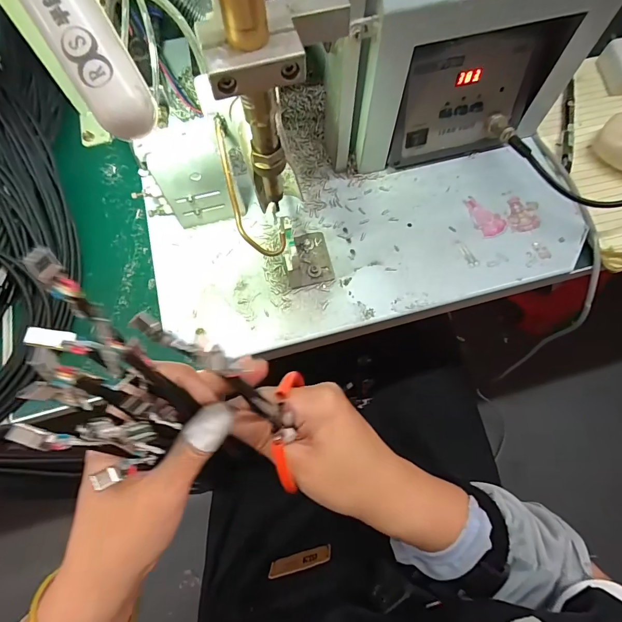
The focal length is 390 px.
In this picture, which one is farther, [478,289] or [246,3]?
[478,289]

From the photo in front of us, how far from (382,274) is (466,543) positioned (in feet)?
0.684

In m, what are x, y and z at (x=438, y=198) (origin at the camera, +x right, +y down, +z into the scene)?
(0.123, -0.109, 0.372)

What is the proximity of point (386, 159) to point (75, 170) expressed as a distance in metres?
0.320

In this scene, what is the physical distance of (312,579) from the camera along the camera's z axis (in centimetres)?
33.7

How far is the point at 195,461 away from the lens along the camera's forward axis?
0.200m

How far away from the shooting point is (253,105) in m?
0.185

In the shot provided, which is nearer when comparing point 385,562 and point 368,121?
point 385,562

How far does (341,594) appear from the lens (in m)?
0.311

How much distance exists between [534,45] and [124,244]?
398 mm

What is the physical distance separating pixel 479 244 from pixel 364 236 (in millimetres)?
105

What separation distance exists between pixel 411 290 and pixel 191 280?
196 mm

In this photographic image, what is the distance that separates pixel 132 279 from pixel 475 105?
13.83 inches

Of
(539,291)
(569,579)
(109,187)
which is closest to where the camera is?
(569,579)

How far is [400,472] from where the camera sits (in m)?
0.247

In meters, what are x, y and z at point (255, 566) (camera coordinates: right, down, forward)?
(-0.054, 0.249, 0.376)

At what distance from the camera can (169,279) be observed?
34.6 centimetres

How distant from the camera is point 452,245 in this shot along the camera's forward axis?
0.355 meters

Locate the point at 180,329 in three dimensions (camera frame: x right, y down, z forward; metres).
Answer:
(-0.111, 0.016, 0.328)

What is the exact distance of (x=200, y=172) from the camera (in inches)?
11.83

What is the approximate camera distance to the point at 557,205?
0.361 metres

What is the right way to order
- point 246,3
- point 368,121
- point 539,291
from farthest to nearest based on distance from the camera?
point 539,291 → point 368,121 → point 246,3
